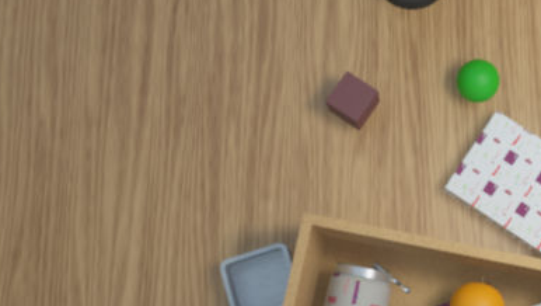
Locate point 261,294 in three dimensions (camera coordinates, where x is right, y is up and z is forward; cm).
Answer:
(-1.1, -21.3, 104.5)

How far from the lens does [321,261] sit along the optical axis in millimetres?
1037

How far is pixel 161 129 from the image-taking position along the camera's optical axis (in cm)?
113.3

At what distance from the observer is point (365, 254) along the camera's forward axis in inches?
40.38

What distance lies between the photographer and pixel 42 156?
3.811ft

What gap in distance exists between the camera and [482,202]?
977mm

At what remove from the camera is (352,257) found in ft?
3.374

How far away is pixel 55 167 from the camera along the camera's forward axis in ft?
3.785

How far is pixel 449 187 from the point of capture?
0.992m
